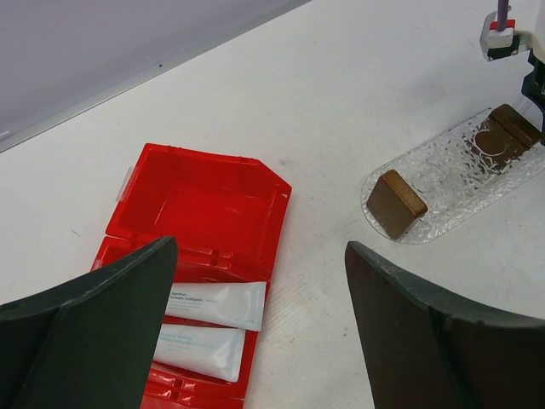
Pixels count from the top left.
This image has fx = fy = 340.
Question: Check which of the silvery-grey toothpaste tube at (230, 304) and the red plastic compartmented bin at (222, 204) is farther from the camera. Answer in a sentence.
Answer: Between the silvery-grey toothpaste tube at (230, 304) and the red plastic compartmented bin at (222, 204), the more distant from the lens is the red plastic compartmented bin.

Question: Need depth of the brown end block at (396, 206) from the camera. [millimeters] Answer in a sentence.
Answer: The brown end block at (396, 206) sits 364 millimeters from the camera.

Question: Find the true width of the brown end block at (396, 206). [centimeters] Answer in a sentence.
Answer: The estimated width of the brown end block at (396, 206) is 5.9 centimeters.

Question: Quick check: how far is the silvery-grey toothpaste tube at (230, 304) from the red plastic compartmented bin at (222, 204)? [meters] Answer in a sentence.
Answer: The straight-line distance between the silvery-grey toothpaste tube at (230, 304) and the red plastic compartmented bin at (222, 204) is 0.145 meters.

